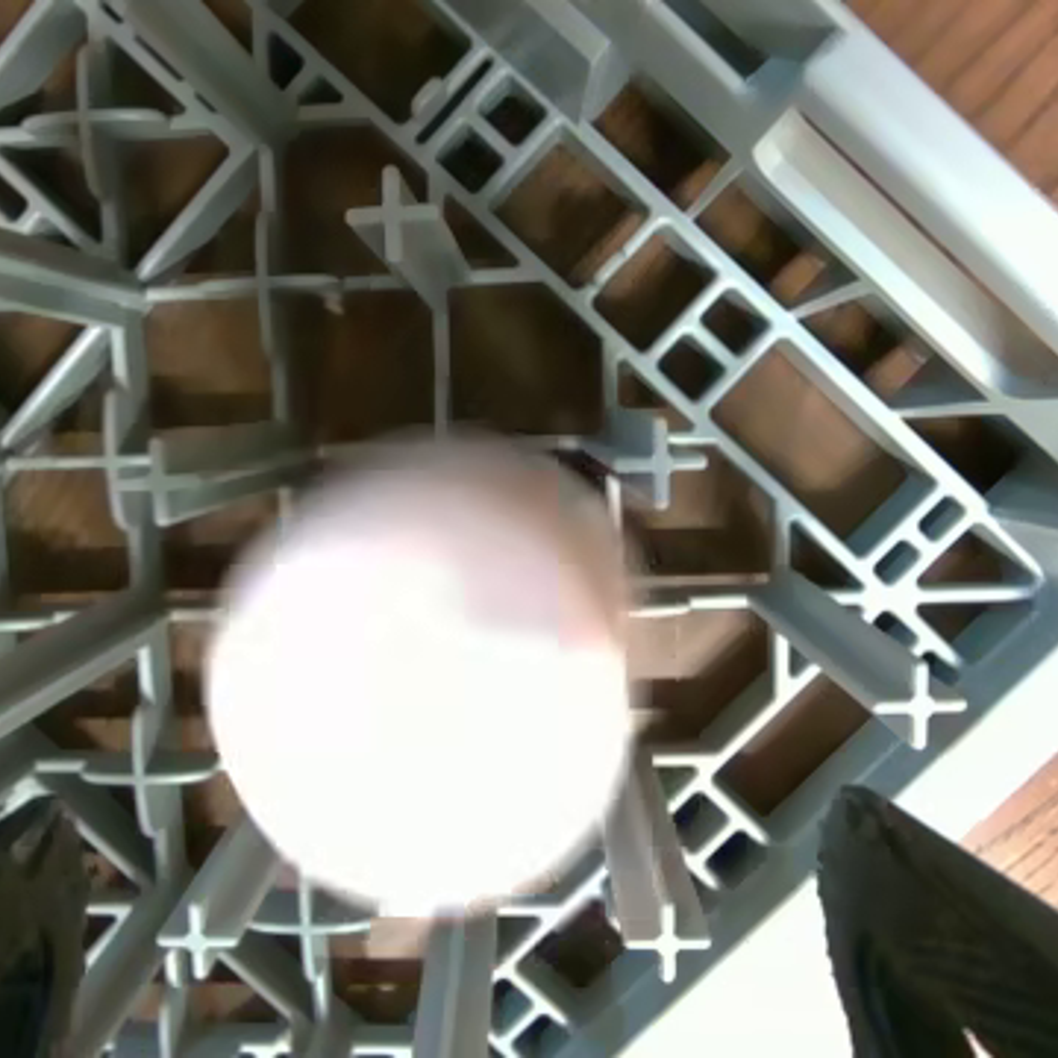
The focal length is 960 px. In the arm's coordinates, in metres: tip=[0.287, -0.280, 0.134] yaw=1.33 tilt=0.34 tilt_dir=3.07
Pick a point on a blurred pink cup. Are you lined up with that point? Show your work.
Blurred pink cup: at (418, 677)
Going straight down, the gripper lands at: (469, 765)
Error right in the picture ≈ -0.007 m
Error up in the picture ≈ 0.012 m
Picture right, in the arm's axes = (cos(yaw), sin(yaw)) = (cos(1.33), sin(1.33)) = (0.238, 0.971)
Picture up, in the arm's axes = (-sin(yaw), cos(yaw)) = (-0.971, 0.238)
Move = error right · picture right + error up · picture up = -0.007 · (0.238, 0.971) + 0.012 · (-0.971, 0.238) = (-0.013, -0.004) m
Goal = tip + move = (0.287, -0.280) + (-0.013, -0.004) = (0.274, -0.284) m
Length of the move = √((-0.013)² + (-0.004)²) = 0.014 m
Lined up (within 0.02 m)? 0.014 < 0.02, so yes
